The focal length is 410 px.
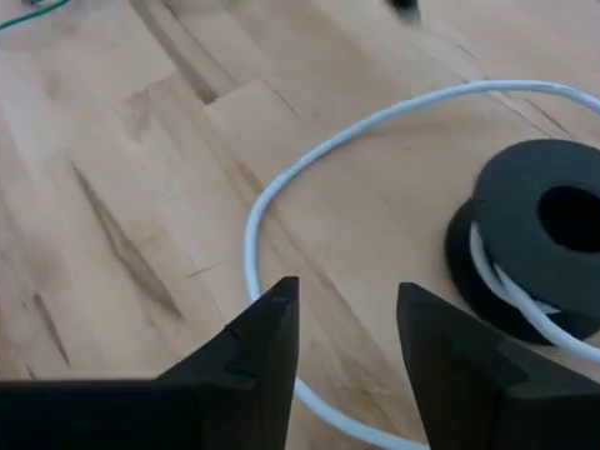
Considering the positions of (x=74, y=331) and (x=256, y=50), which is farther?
(x=256, y=50)

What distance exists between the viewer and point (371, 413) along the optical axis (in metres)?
0.141

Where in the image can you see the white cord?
(285, 175)

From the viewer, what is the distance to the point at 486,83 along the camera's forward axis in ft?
0.650

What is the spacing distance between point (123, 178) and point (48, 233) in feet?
0.132

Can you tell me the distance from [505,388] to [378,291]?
0.103m

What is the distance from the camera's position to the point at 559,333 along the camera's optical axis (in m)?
0.124

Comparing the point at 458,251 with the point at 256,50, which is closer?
the point at 458,251

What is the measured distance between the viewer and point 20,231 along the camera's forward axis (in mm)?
186

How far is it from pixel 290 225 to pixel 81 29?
0.183 m

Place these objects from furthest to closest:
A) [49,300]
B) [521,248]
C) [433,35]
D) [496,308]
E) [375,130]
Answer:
1. [433,35]
2. [375,130]
3. [49,300]
4. [496,308]
5. [521,248]

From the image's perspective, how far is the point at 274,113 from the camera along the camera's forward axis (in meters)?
0.203

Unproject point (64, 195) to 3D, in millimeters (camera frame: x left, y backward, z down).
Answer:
(110, -193, -14)

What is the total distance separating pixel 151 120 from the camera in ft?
0.682

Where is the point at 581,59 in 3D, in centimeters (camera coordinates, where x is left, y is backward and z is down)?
(-14.5, -20.2, -8.5)

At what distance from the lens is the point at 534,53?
0.207 metres

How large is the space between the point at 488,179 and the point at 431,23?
0.128 metres

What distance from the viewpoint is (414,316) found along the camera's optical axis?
88 millimetres
